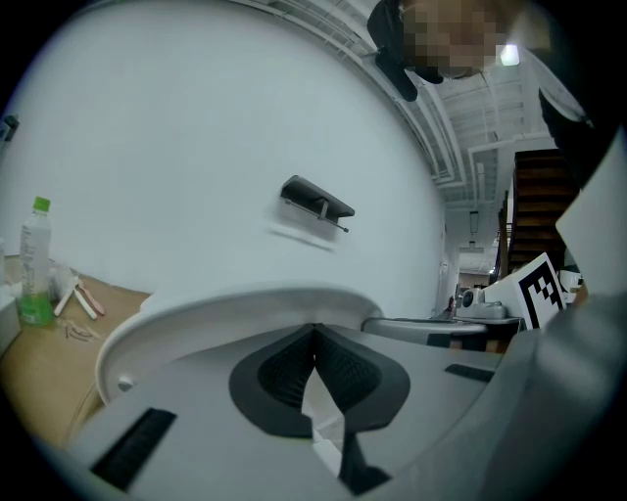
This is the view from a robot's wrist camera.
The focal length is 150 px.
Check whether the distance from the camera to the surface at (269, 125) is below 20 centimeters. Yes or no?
no

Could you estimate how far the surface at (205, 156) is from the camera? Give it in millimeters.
Roughly 345 millimeters.

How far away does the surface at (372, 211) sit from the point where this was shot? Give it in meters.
Approximately 0.798 meters.

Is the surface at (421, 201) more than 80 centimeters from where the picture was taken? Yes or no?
yes

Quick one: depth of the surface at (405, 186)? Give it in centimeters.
Close to 109.8 centimeters.

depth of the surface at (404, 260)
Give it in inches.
I'd estimate 41.9 inches.

